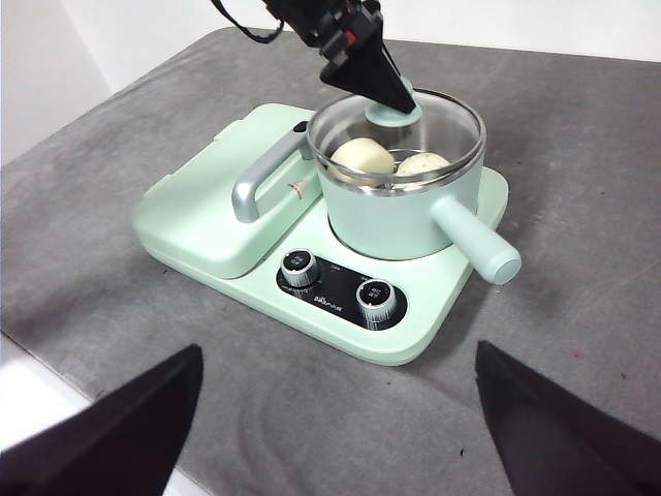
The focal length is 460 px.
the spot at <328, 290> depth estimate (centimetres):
42.8
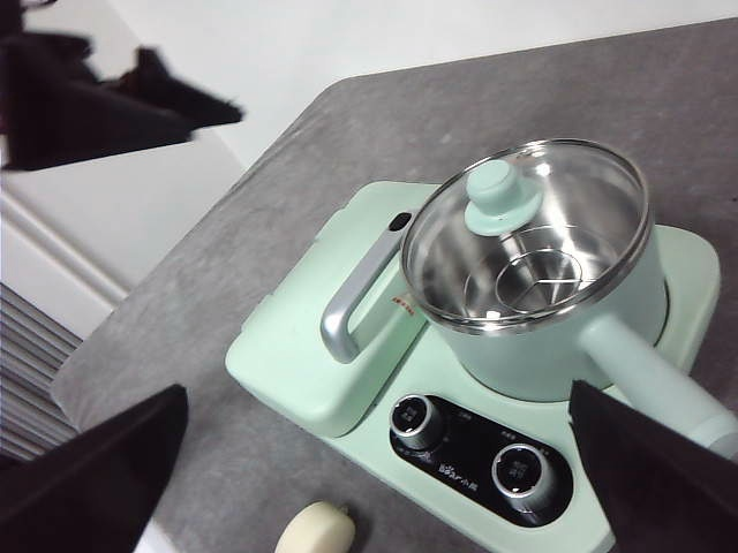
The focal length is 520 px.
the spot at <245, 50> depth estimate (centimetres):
121.7
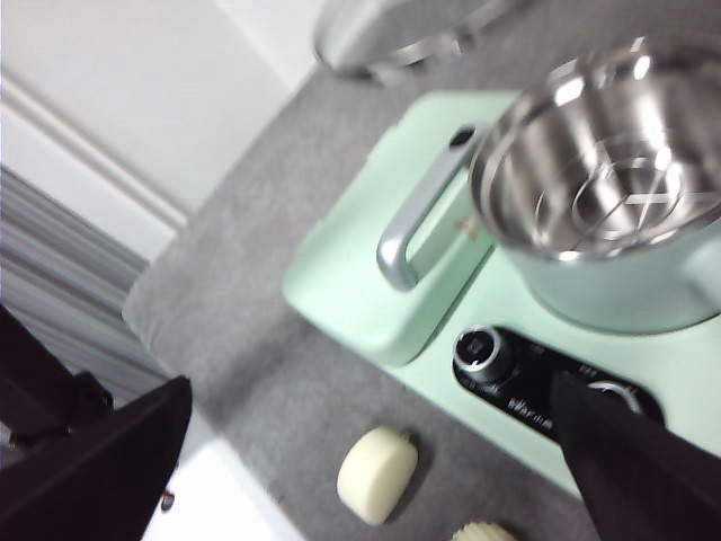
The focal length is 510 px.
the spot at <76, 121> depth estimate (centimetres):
129.6
